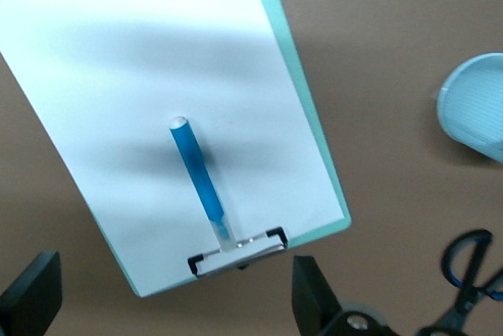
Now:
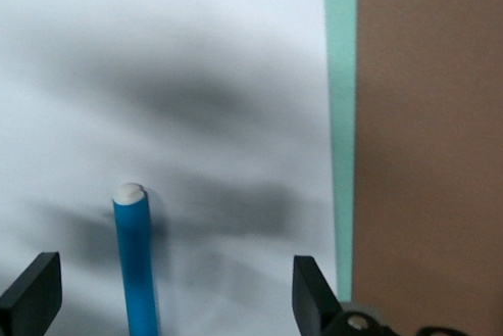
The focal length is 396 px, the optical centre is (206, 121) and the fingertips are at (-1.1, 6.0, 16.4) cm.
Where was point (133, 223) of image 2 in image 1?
[186, 138]
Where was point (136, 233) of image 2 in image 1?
[189, 143]
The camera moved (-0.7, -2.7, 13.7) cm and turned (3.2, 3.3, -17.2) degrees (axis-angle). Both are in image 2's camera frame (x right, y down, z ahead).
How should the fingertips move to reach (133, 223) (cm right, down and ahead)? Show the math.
In image 1: (186, 138)
Lens distortion: small
Corrected for the turn = (186, 138) rotated by (-3.2, -3.3, 17.2) degrees = (156, 150)
Parallax in y = 150 - 223 = -73 px
Pixels from centre = 150 - 121 = 29 px
Depth = (focal length · move down - pixels from centre · move ahead) / parallax = (396 · (-2.7) - 29 · 13.7) / (-73) = (-1069.2 - 397.3) / (-73) = -1466.5 / (-73) = 20.1 cm
Right of the camera = (x - centre x) · depth / focal length = (133 - 206) · 20.1 / 396 = -3.7 cm
Down from the camera = (y - centre y) · depth / focal length = (223 - 121) · 20.1 / 396 = 5.2 cm
From the fingertips = (right, down, depth) - fingertips = (-3.7, 5.2, 20.1) - (-1.1, 6.0, 16.4) = (-2.6, -0.8, 3.7) cm
Between the fingers? no
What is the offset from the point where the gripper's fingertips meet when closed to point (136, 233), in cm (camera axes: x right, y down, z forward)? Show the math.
In image 1: (189, 143)
Lens distortion: small
Corrected for the turn = (189, 143) rotated by (-3.2, -3.3, 17.2) degrees = (157, 156)
Parallax in y = 156 - 233 = -77 px
Pixels from centre = 156 - 121 = 35 px
Depth = (focal length · move down - pixels from centre · move ahead) / parallax = (396 · (-2.7) - 35 · 13.7) / (-77) = (-1069.2 - 479.5) / (-77) = -1548.7 / (-77) = 20.1 cm
Right of the camera = (x - centre x) · depth / focal length = (136 - 206) · 20.1 / 396 = -3.6 cm
Down from the camera = (y - centre y) · depth / focal length = (233 - 121) · 20.1 / 396 = 5.7 cm
From the fingertips = (right, down, depth) - fingertips = (-3.6, 5.7, 20.1) - (-1.1, 6.0, 16.4) = (-2.5, -0.3, 3.7) cm
Between the fingers? no
